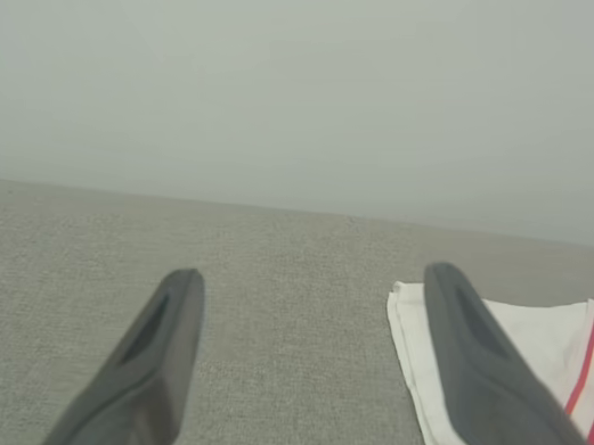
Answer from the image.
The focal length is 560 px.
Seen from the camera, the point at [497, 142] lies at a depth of 61 cm.
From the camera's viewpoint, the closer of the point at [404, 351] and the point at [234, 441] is the point at [234, 441].
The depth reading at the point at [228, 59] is 57 cm.
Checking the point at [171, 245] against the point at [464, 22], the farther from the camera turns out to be the point at [464, 22].
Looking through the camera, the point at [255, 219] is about 44 cm away.
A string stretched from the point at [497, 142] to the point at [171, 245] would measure 40 cm.
